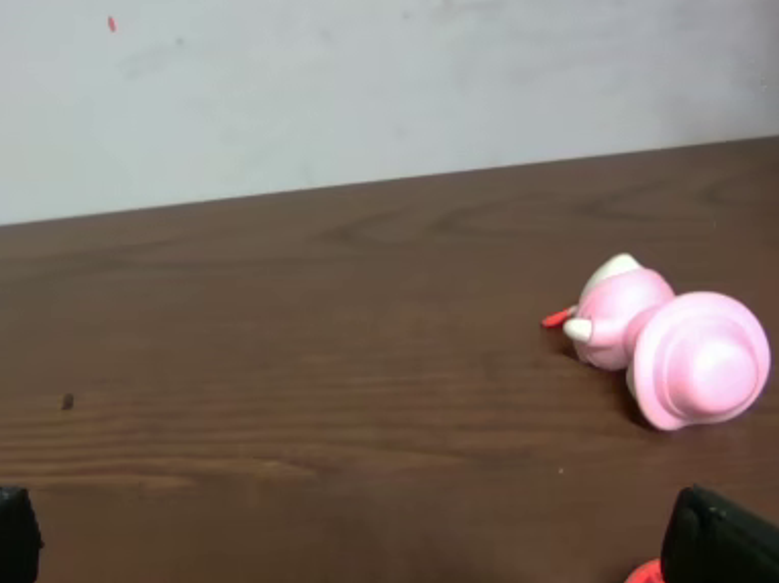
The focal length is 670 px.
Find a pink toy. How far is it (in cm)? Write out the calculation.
Position in the image: (690, 345)
Opposite edges: (596, 271), (746, 409)
Span in the image = sqrt((746 - 596)^2 + (409 - 271)^2) = 204 px
Actual span: about 9.6 cm
Distance from the camera = focal length * actual span / span in the image = 670 * 9.6 / 204 = 31.5 cm
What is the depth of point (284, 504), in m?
0.313
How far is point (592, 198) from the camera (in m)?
0.531
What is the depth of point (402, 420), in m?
0.350
